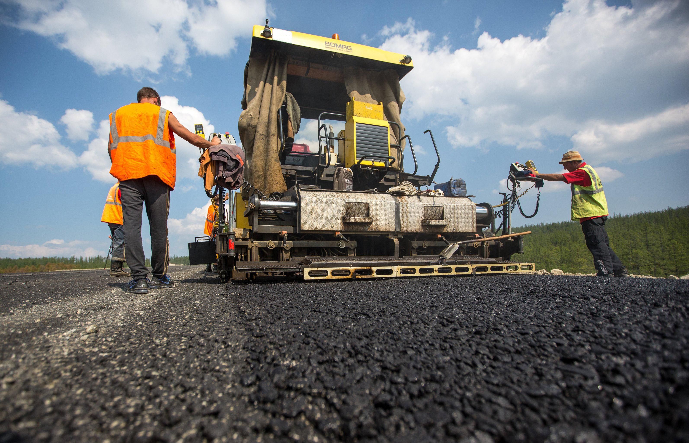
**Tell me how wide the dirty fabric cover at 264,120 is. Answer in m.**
about 0.50 m

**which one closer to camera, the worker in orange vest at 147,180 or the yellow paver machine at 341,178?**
the worker in orange vest

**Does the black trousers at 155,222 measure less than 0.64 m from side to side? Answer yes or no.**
yes

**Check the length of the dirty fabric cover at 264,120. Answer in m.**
about 1.83 m

